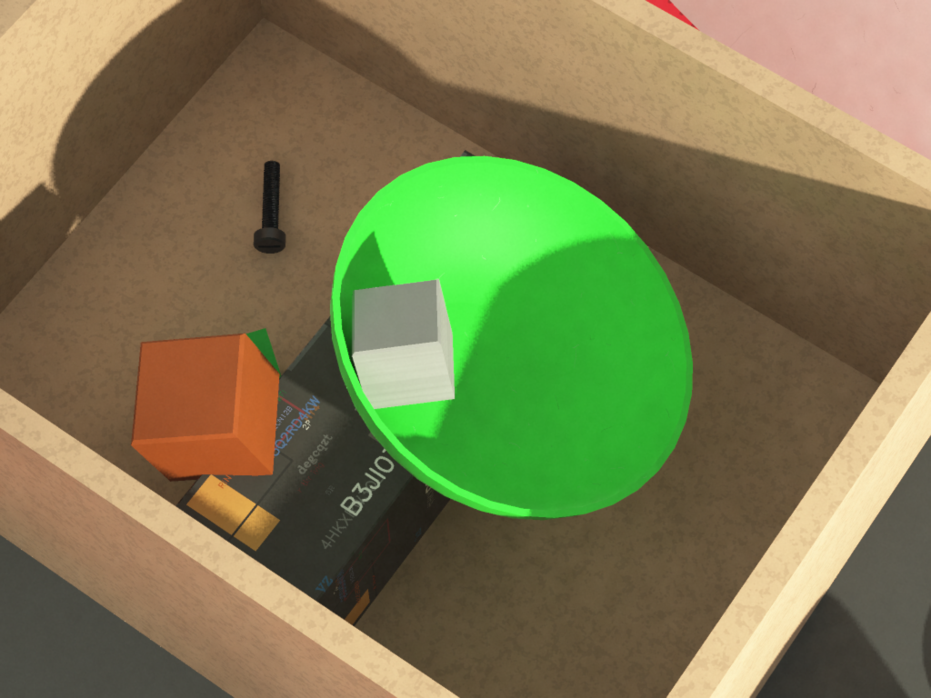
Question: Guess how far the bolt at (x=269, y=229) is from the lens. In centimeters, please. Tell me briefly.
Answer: It's about 105.3cm away.

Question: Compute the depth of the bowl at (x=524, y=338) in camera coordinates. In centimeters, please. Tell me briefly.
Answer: The camera is 95.5cm from the bowl at (x=524, y=338).

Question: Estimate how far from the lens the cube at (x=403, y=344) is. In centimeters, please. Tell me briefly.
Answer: Around 86.5cm.

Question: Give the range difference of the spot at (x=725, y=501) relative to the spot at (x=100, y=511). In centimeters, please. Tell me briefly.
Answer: Something like 15.8cm.

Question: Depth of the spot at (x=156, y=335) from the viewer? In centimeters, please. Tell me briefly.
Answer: About 104.6cm from the camera.

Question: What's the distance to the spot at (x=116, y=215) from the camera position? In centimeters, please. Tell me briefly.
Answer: Roughly 107.5cm.

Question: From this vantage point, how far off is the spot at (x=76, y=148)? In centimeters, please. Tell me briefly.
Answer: Approximately 102.9cm.

